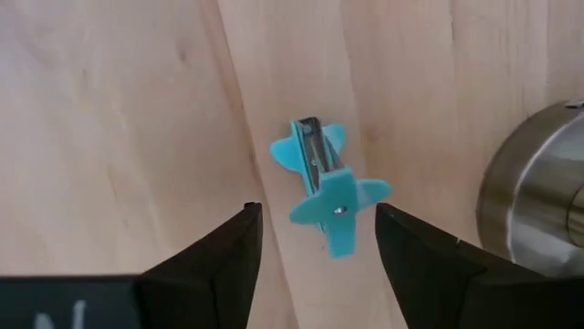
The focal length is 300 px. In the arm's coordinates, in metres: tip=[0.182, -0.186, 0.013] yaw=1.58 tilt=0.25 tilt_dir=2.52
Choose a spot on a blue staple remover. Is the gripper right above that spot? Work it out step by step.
Blue staple remover: pixel (326, 186)
Going straight down, the gripper lands at: (321, 218)
Error right in the picture ≈ -0.004 m
Error up in the picture ≈ 0.016 m
Picture right, in the arm's axes = (cos(yaw), sin(yaw)) = (cos(1.58), sin(1.58)) = (-0.009, 1.000)
Picture up, in the arm's axes = (-sin(yaw), cos(yaw)) = (-1.000, -0.009)
Move = error right × picture right + error up × picture up = -0.004 × (-0.009, 1.000) + 0.016 × (-1.000, -0.009) = (-0.016, -0.004) m
Goal = tip + move = (0.182, -0.186) + (-0.016, -0.004) = (0.166, -0.190) m
Length of the move = √((-0.016)² + (-0.004)²) = 0.016 m
Lined up (within 0.02 m)? 0.016 < 0.02, so yes
